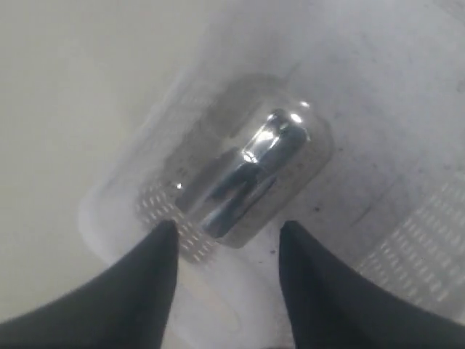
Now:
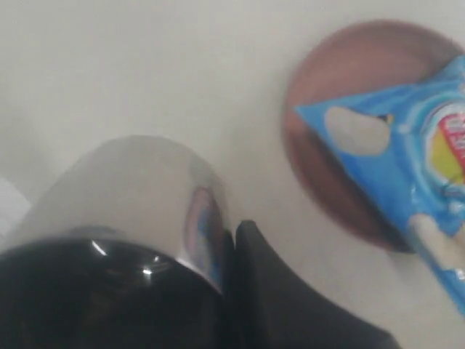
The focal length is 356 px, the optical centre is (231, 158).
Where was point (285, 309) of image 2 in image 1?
on the gripper
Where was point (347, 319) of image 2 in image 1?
on the gripper
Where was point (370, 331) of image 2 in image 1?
on the gripper
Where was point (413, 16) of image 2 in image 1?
out of view
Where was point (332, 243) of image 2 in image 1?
out of view
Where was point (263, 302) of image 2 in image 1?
on the gripper
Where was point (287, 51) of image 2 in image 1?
out of view
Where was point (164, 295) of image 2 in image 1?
on the gripper
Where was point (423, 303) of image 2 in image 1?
out of view
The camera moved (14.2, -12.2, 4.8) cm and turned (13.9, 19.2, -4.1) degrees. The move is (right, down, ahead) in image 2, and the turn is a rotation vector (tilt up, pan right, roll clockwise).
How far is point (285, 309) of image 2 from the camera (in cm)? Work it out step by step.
In image 1: it moves with the camera, so can't triangulate
Depth ≈ 6.4 cm
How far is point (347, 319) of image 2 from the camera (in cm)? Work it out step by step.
In image 1: it moves with the camera, so can't triangulate
Depth ≈ 6.0 cm
